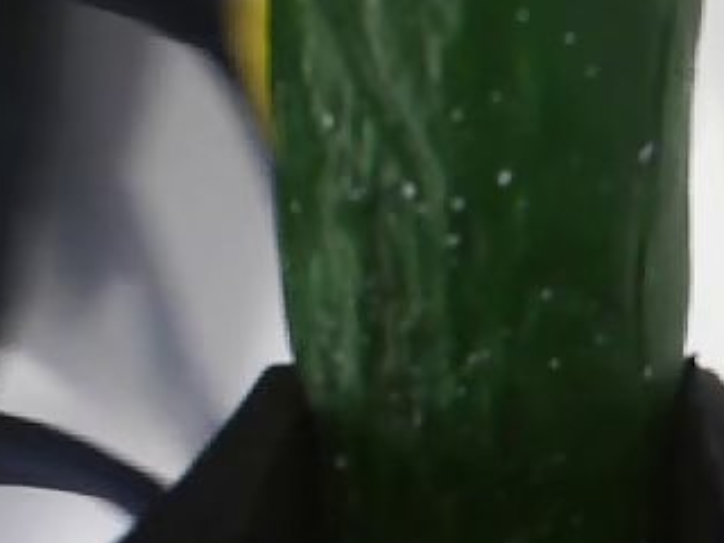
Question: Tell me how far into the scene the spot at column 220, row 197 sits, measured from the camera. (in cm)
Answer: 24.5

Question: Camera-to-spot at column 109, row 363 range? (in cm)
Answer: 27.1

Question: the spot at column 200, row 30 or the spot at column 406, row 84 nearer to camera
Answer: spot at column 406, row 84

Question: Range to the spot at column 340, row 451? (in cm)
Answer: 10.2

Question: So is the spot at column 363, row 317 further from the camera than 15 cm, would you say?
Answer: No.

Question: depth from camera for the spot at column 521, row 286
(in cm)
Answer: 9.3

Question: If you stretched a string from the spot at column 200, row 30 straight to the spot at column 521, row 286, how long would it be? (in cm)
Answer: 13.3

